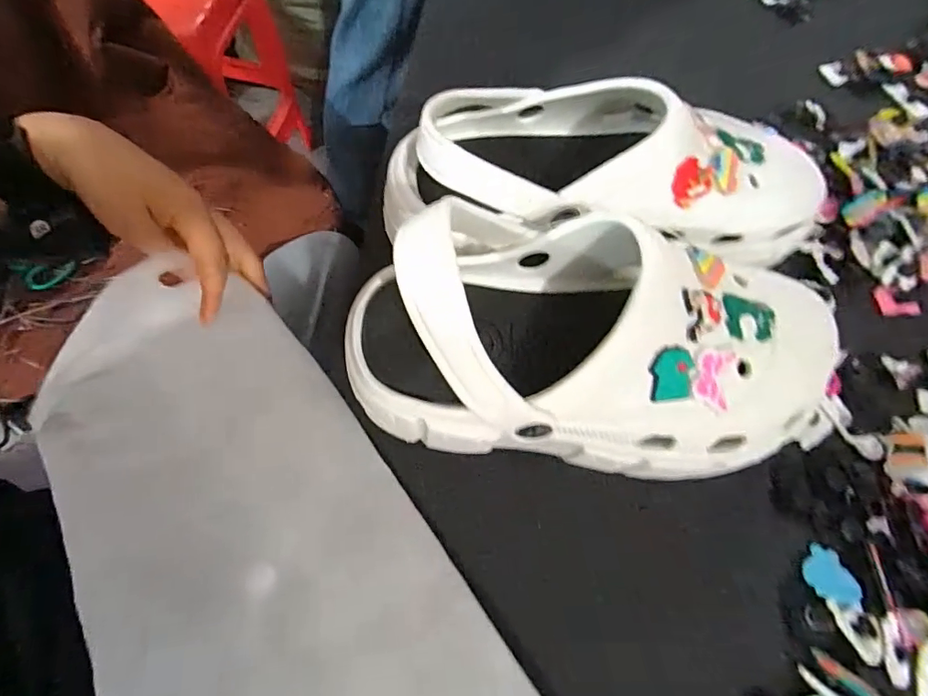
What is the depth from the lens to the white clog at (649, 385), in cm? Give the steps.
Opposite edges: (349, 312), (834, 379)
Real size parallel to the image plane ≈ 23.1 cm
Size in the image = √((834 - 349)² + (379 - 312)²) = 490 px
Focal length ≈ 510 px
Distance from the camera = focal length · real size / size in the image = 510 · 23.1 / 490 = 24.0 cm
